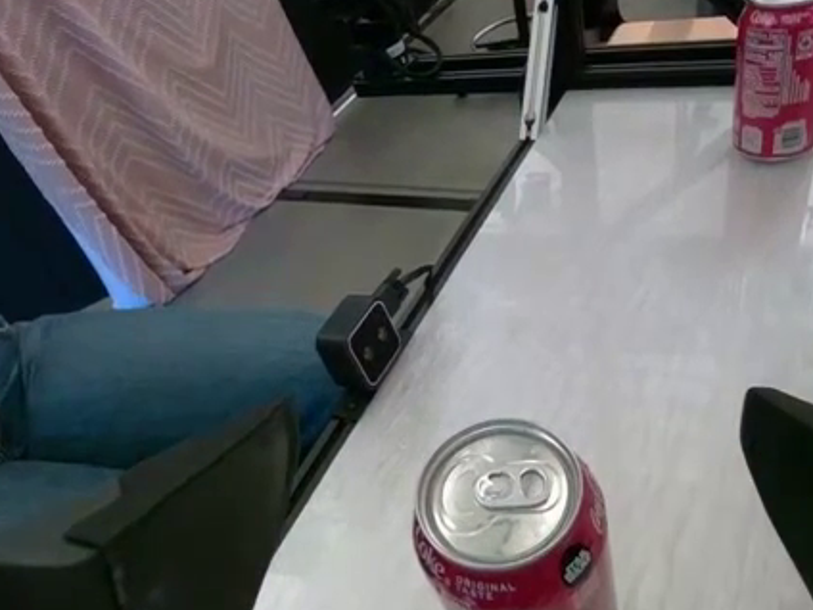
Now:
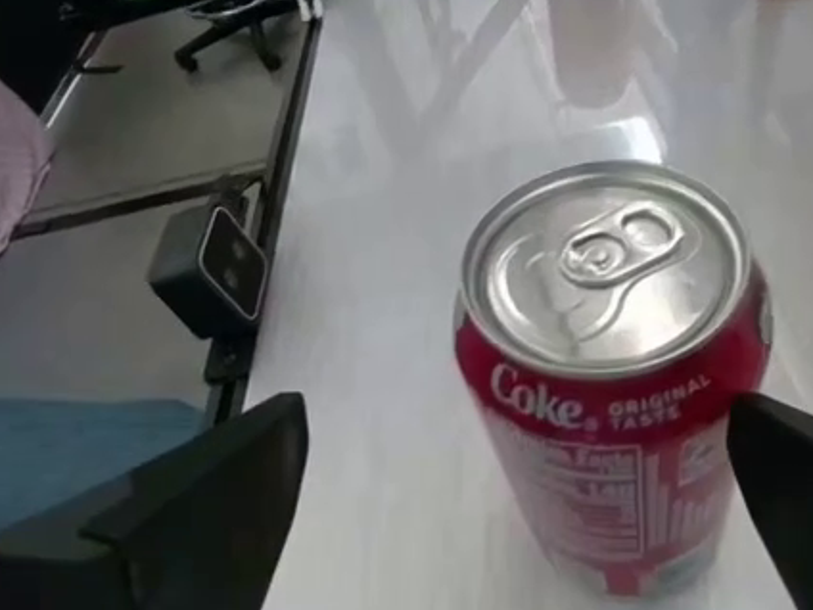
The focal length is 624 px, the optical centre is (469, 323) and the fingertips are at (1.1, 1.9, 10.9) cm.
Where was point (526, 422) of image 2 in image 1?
[426, 569]
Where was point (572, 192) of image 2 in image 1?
[511, 439]
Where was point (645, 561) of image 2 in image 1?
out of view
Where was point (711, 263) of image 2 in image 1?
[555, 520]
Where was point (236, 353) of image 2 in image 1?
[355, 404]
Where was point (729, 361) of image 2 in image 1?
[528, 582]
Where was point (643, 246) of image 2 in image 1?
[525, 493]
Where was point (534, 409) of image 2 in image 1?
[427, 560]
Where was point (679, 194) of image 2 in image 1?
[567, 469]
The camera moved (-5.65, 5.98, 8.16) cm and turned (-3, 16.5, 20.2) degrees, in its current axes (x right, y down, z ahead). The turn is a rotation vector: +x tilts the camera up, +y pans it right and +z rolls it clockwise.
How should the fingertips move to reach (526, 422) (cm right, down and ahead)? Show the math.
Match in image 1: (426, 569)
Lens distortion: small
Corrected for the turn = (426, 569) rotated by (3, -16.5, -20.2) degrees = (330, 573)
Parallax in x = 330 − 526 = -196 px
Pixels from centre = 330 − 469 = -139 px
Depth = (focal length × move right − pixels from centre × move ahead) / parallax = (624 × (-5.65) − (-139) × 8.16) / (-196) = (-3525.6 − (-1134.24)) / (-196) = -2391.36 / (-196) = 12.2 cm
Right of the camera = (x − centre x) × depth / focal length = (526 − 469) × 12.2 / 624 = 1.1 cm
Down from the camera = (y − centre y) × depth / focal length = (422 − 323) × 12.2 / 624 = 1.9 cm
Offset = (right, down, depth) − fingertips = (1.1, 1.9, 12.2) − (1.1, 1.9, 10.9) = (0.0, 0.0, 1.3) cm
Between the fingers? maybe
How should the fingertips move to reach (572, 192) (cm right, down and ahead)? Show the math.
Match in image 1: (511, 439)
Lens distortion: small
Corrected for the turn = (511, 439) rotated by (3, -16.5, -20.2) degrees = (366, 417)
Parallax in y = 417 − 192 = 225 px
Pixels from centre = 417 − 323 = 94 px
Depth = (focal length × move down − pixels from centre × move ahead) / parallax = (624 × 5.98 − 94 × 8.16) / 225 = (3731.52 − 767.04) / 225 = 2964.48 / 225 = 13.2 cm
Right of the camera = (x − centre x) × depth / focal length = (572 − 469) × 13.2 / 624 = 2.2 cm
Down from the camera = (y − centre y) × depth / focal length = (192 − 323) × 13.2 / 624 = -2.8 cm
Offset = (right, down, depth) − fingertips = (2.2, -2.8, 13.2) − (1.1, 1.9, 10.9) = (1.1, -4.7, 2.3) cm
Between the fingers? no
